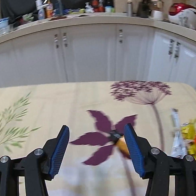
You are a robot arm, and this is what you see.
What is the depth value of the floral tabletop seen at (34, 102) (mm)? about 276 mm
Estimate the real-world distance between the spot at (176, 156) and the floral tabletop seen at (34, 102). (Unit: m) about 0.314 m
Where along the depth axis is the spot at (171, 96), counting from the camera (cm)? about 27.5 cm
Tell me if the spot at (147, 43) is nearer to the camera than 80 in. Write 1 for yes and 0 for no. 1
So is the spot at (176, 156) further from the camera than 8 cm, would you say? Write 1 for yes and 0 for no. 1
